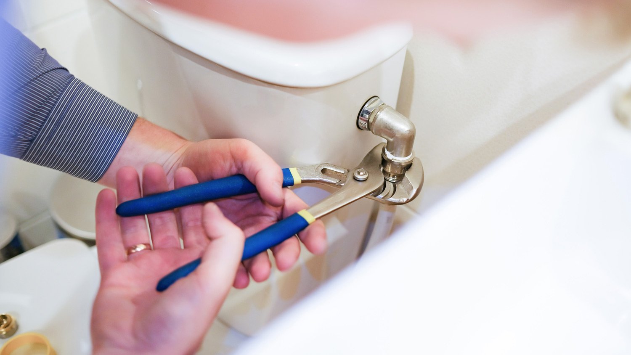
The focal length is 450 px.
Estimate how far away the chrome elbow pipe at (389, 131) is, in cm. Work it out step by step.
Edge pixels: (370, 98), (409, 168)
True size ≈ 7.5 cm
Size in the image = sqrt((409 - 370)^2 + (168 - 98)^2) = 80 px
Distance = focal length * true size / size in the image = 450 * 7.5 / 80 = 42.2 cm
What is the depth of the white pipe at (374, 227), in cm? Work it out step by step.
Edge pixels: (378, 203), (361, 257)
True size ≈ 6.4 cm
Size in the image = sqrt((378 - 361)^2 + (257 - 203)^2) = 57 px
Distance = focal length * true size / size in the image = 450 * 6.4 / 57 = 50.5 cm
